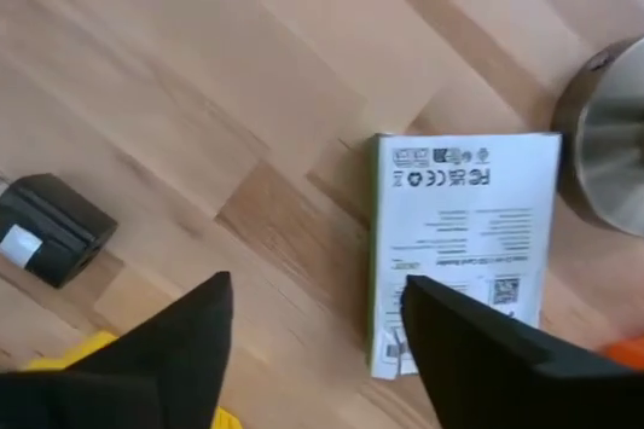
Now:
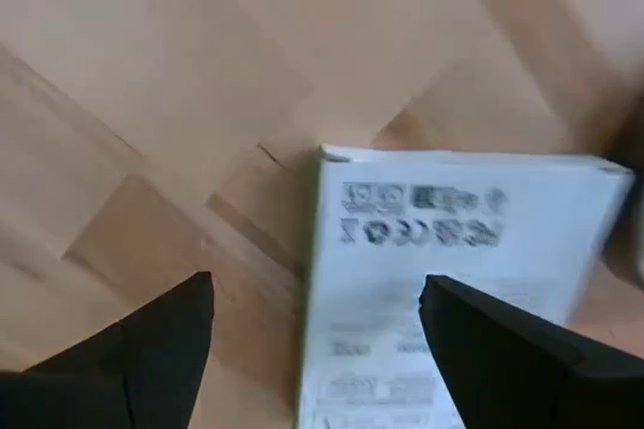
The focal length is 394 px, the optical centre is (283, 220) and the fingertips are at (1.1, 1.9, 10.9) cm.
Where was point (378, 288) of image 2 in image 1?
[419, 215]
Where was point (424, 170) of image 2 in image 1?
[439, 141]
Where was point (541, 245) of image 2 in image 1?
[515, 182]
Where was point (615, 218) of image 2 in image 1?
[559, 161]
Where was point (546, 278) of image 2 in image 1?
[526, 207]
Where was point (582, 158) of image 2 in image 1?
[533, 133]
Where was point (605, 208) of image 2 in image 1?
[554, 157]
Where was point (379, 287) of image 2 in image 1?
[420, 215]
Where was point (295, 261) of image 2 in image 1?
[363, 216]
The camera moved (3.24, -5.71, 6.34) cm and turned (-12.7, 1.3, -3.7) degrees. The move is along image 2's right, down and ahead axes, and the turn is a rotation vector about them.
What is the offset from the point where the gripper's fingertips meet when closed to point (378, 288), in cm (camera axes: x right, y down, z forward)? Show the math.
Match in image 1: (419, 215)
Lens distortion: small
Without the rotation = (419, 215) rotated by (12.7, -1.3, 3.7) degrees = (415, 135)
Disparity in y = 135 - 288 = -153 px
Pixels from centre = 135 - 220 = -85 px
Depth = (focal length · move down - pixels from centre · move ahead) / disparity = (394 · (-5.71) - (-85) · 6.34) / (-153) = (-2249.74 - (-538.9)) / (-153) = -1710.84 / (-153) = 11.2 cm
Right of the camera = (x - centre x) · depth / focal length = (378 - 283) · 11.2 / 394 = 2.7 cm
Down from the camera = (y - centre y) · depth / focal length = (288 - 220) · 11.2 / 394 = 1.9 cm
From the fingertips = (right, down, depth) - fingertips = (2.7, 1.9, 11.2) - (1.1, 1.9, 10.9) = (1.6, 0.0, 0.3) cm
If I closed now, would that point be between the fingertips? yes
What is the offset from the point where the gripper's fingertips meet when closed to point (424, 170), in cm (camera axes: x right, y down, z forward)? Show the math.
Match in image 1: (439, 141)
Lens distortion: small
Without the rotation = (439, 141) rotated by (12.7, -1.3, 3.7) degrees = (447, 57)
Disparity in y = 57 - 170 = -113 px
Pixels from centre = 57 - 220 = -163 px
Depth = (focal length · move down - pixels from centre · move ahead) / disparity = (394 · (-5.71) - (-163) · 6.34) / (-113) = (-2249.74 - (-1033.42)) / (-113) = -1216.32 / (-113) = 10.8 cm
Right of the camera = (x - centre x) · depth / focal length = (424 - 283) · 10.8 / 394 = 3.9 cm
Down from the camera = (y - centre y) · depth / focal length = (170 - 220) · 10.8 / 394 = -1.4 cm
From the fingertips = (right, down, depth) - fingertips = (3.9, -1.4, 10.8) - (1.1, 1.9, 10.9) = (2.8, -3.3, -0.1) cm
If I closed now, would that point be between the fingertips? no
